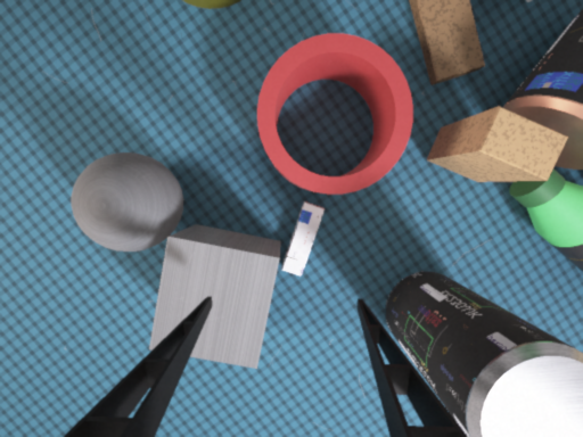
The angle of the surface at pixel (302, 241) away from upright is 90 degrees.
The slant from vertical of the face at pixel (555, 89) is 35 degrees.
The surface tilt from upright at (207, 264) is 90 degrees.
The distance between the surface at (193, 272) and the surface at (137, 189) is 5.9 cm.
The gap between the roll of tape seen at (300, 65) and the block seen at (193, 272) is 4.6 cm.
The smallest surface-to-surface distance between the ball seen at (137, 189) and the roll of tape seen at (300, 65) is 6.5 cm.
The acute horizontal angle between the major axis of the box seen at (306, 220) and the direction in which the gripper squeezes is 71 degrees.
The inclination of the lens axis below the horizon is 84 degrees.
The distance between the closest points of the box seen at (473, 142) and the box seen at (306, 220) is 9.0 cm.
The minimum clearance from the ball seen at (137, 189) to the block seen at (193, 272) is 0.5 cm.
